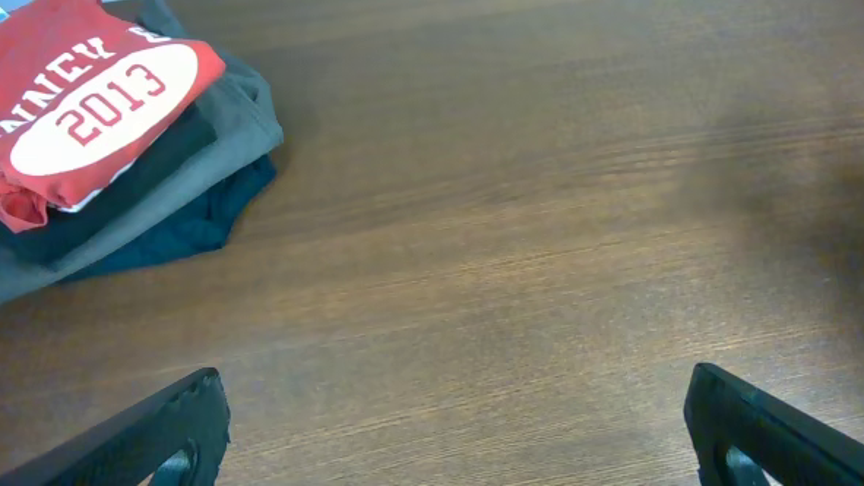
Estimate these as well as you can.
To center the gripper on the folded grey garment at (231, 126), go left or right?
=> Left.
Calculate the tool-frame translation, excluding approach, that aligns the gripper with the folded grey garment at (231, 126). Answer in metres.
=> Left 0.202 metres / down 0.035 metres.
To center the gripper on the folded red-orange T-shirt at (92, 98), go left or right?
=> Left.
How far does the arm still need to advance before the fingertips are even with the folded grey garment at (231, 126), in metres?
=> Around 0.341 metres.
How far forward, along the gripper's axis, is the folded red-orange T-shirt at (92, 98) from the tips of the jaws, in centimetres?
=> Around 27.4 centimetres.
